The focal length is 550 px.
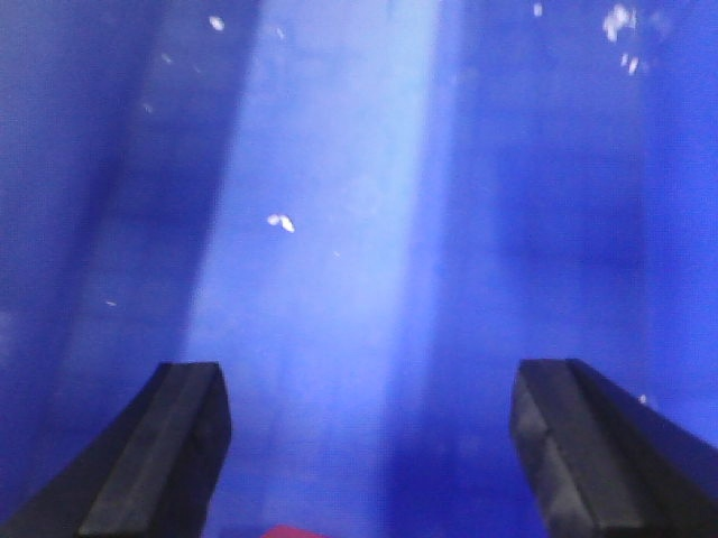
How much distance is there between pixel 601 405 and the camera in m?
0.09

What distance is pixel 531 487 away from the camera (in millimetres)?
100

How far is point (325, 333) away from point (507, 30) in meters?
0.23

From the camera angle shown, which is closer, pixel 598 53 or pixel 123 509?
pixel 123 509

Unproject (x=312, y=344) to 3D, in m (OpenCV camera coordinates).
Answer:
(-0.025, 0.050, 0.302)

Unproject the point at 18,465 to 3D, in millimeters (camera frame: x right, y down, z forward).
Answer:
(-170, 107, 281)

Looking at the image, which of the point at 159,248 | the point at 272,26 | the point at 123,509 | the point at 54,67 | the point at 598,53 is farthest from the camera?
the point at 272,26

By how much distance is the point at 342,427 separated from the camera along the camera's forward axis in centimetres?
28.7

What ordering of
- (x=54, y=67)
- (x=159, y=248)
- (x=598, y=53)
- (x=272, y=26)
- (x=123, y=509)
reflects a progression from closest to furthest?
(x=123, y=509) < (x=54, y=67) < (x=159, y=248) < (x=598, y=53) < (x=272, y=26)

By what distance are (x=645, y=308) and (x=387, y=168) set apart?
0.16m

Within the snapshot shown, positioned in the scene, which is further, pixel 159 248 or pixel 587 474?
pixel 159 248

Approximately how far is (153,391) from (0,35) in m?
0.22

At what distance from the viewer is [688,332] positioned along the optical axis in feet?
0.83

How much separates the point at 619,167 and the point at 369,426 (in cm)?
20.4

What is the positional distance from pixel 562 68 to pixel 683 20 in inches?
2.65

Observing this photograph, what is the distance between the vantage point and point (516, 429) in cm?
10.6

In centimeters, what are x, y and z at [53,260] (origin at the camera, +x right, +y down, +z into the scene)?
(-16.0, 0.4, 29.4)

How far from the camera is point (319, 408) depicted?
29.1 cm

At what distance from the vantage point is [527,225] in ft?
1.03

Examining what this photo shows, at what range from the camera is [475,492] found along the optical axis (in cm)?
27.4

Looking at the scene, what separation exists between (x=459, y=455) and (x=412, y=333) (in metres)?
0.07

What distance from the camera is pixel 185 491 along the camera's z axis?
0.291ft

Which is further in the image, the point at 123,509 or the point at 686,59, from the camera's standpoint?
the point at 686,59
